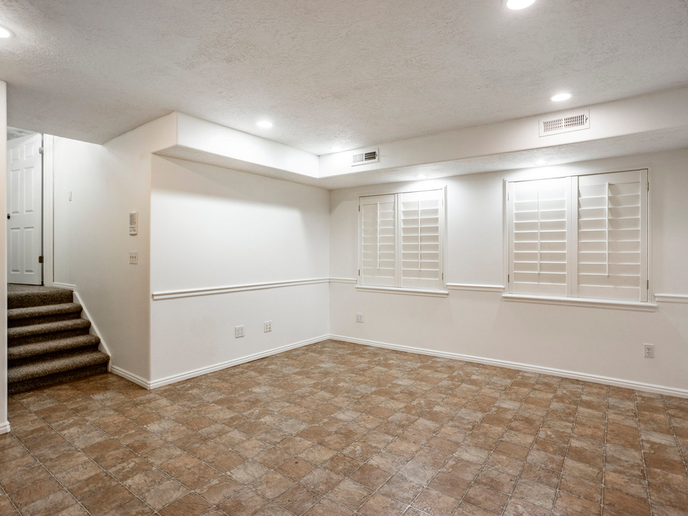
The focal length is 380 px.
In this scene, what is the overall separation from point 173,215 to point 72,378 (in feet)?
6.52

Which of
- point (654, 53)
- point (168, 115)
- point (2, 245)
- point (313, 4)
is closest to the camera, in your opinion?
point (313, 4)

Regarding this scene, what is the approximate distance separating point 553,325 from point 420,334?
1.57m

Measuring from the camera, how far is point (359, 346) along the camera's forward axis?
17.7 ft

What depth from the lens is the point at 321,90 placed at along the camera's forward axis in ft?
9.84

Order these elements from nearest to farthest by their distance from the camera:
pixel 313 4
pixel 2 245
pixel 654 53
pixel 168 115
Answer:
pixel 313 4
pixel 654 53
pixel 2 245
pixel 168 115

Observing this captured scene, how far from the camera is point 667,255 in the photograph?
3.58 meters

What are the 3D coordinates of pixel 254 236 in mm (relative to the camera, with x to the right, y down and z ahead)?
(-1101, -262, 4691)

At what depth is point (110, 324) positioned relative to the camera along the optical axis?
418 cm

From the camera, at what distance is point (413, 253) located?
5071mm

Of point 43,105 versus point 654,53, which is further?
point 43,105

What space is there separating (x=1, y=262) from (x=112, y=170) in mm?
1658

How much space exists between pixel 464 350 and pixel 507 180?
6.85 ft

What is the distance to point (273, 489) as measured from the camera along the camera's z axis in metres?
2.13

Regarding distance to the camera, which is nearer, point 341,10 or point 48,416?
point 341,10

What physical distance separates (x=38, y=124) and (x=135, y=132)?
33.5 inches

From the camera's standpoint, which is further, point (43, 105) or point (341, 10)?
point (43, 105)

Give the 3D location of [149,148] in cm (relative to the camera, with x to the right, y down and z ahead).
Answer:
(-187, -106, 366)

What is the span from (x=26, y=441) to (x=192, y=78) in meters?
2.83

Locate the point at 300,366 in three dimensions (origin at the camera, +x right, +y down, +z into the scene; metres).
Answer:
(-0.50, 1.26, 4.39)

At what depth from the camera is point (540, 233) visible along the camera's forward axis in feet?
13.7

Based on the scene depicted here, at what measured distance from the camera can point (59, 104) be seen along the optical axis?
3.22 m

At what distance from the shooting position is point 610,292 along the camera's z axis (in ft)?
12.6
